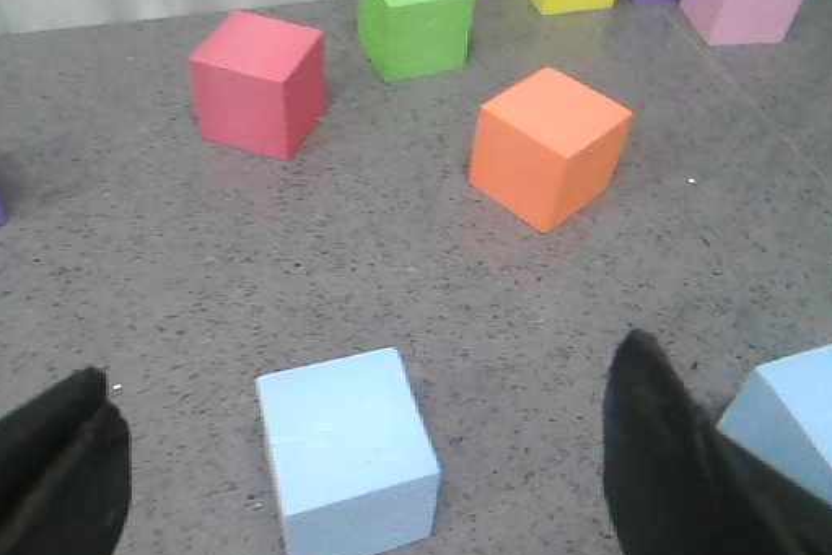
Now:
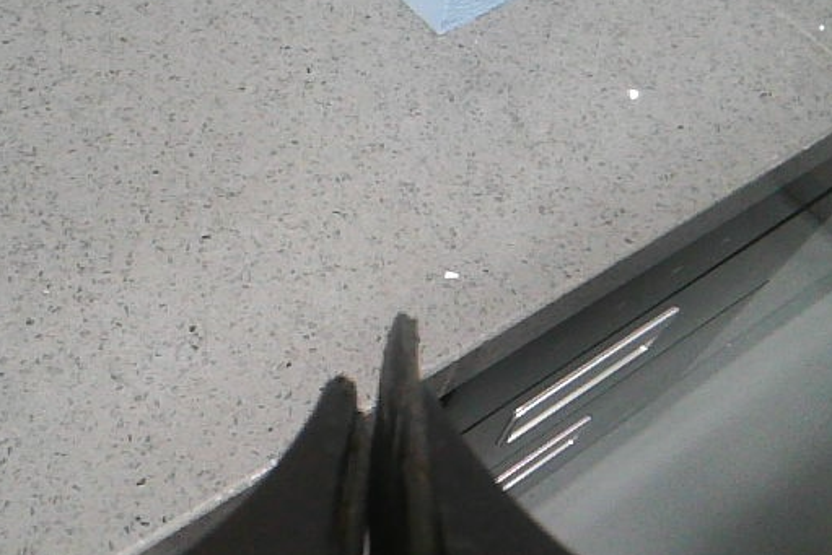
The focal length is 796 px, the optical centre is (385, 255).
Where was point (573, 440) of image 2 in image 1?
out of view
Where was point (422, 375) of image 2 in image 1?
out of view
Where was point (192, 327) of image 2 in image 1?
out of view
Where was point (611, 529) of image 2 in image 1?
out of view
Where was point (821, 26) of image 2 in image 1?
out of view
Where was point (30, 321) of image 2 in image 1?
out of view
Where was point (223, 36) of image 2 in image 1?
[539, 503]
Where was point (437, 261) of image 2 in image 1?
out of view
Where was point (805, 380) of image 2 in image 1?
out of view
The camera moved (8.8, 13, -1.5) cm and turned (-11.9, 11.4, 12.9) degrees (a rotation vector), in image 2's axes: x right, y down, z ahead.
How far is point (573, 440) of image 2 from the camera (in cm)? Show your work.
Same point in image 1: out of view, so can't triangulate
Estimated depth ≈ 88.4 cm
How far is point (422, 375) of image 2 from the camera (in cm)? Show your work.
Same point in image 1: out of view, so can't triangulate
Estimated depth ≈ 30.2 cm
